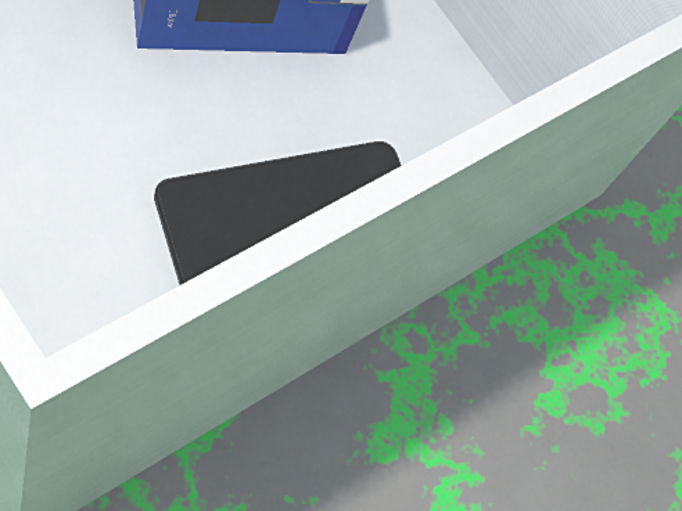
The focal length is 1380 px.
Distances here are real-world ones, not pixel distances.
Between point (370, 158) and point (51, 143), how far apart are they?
0.180m

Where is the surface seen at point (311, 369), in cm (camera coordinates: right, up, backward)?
(-1.6, -6.2, -75.0)

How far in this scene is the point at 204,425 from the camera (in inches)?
27.71

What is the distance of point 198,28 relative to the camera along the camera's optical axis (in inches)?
31.16

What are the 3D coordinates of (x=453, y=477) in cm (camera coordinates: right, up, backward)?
(6.1, -12.0, -74.5)

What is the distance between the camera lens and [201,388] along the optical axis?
2.044 ft

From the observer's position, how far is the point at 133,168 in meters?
0.773

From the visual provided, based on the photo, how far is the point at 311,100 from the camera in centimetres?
81.8

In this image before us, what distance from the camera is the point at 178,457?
2.343 feet

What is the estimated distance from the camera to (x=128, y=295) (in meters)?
0.741

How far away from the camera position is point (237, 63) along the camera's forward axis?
816 mm

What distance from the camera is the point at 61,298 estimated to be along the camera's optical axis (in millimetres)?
732

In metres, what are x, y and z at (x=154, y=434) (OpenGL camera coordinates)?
(-0.087, -0.083, -0.647)
